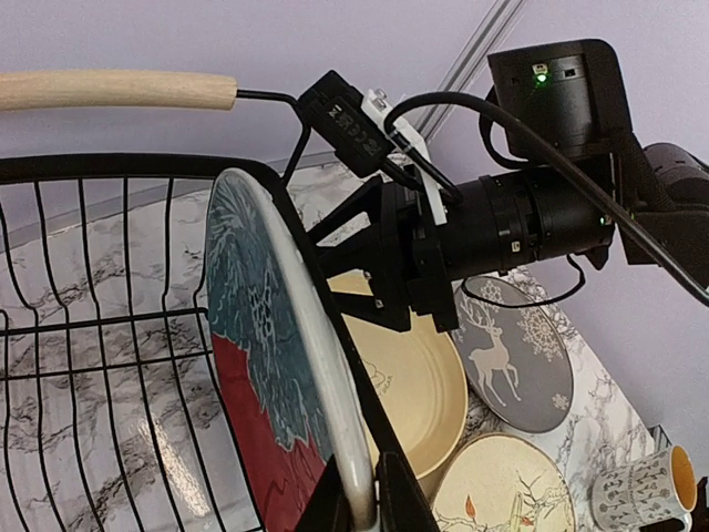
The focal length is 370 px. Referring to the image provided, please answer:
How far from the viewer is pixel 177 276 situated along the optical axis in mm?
309

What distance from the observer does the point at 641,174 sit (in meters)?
0.151

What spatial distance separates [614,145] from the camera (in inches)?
6.12

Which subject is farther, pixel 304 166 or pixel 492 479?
pixel 304 166

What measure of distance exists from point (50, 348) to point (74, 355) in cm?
2.3

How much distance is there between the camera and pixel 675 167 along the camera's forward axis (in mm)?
153

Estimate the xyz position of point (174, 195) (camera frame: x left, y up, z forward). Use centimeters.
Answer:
(19.9, 8.3, 35.9)

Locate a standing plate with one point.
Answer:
[266,366]

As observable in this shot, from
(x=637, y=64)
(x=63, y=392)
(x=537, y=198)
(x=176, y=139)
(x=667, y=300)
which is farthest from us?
(x=667, y=300)

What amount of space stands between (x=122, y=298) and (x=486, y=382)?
366 millimetres

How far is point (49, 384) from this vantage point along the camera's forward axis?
0.204m

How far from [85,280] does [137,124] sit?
152mm

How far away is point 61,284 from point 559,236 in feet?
1.223

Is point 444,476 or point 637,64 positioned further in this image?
point 637,64

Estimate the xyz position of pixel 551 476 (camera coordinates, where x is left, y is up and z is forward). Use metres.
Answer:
(-0.203, -0.216, 0.325)

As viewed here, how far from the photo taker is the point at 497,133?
58.1cm

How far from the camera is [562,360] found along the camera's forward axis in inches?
17.81

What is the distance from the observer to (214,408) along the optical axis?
25.9cm
